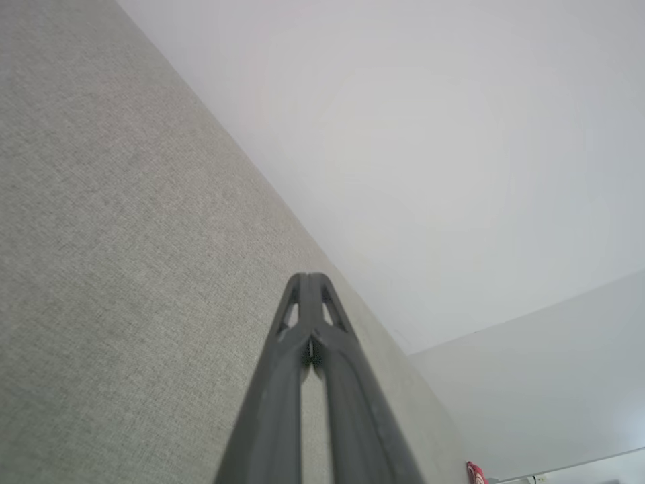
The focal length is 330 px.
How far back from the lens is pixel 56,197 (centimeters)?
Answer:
The depth is 17 centimeters.
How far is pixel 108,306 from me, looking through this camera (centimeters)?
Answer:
Its depth is about 17 centimeters.
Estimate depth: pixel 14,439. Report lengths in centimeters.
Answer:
About 12 centimeters.
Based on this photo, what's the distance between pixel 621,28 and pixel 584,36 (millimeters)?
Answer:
roughly 43 millimeters
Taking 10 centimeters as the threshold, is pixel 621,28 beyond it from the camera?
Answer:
Yep.
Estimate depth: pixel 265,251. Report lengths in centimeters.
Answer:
It's roughly 31 centimeters from the lens.
